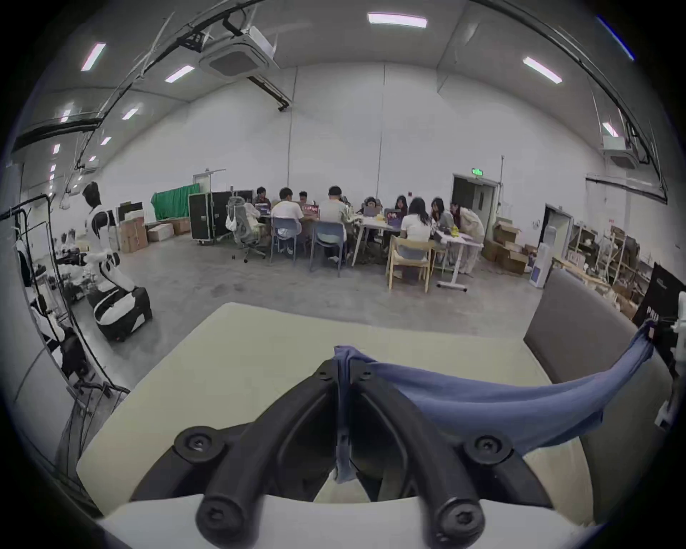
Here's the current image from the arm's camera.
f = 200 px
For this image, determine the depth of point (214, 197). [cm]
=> 394.3 cm
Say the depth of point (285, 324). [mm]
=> 1066 mm
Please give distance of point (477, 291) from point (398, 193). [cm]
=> 341.6 cm
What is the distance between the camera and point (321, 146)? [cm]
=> 485.1 cm
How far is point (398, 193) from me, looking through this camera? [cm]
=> 504.2 cm
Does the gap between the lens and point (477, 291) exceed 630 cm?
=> nope
